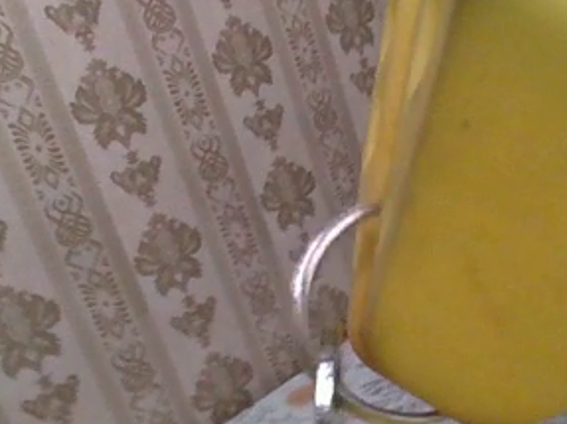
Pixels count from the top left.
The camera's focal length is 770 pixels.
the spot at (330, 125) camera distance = 78.7 cm
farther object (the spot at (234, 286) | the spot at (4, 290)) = the spot at (234, 286)
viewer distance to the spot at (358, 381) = 67.9 cm
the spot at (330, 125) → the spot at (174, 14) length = 19.4 cm
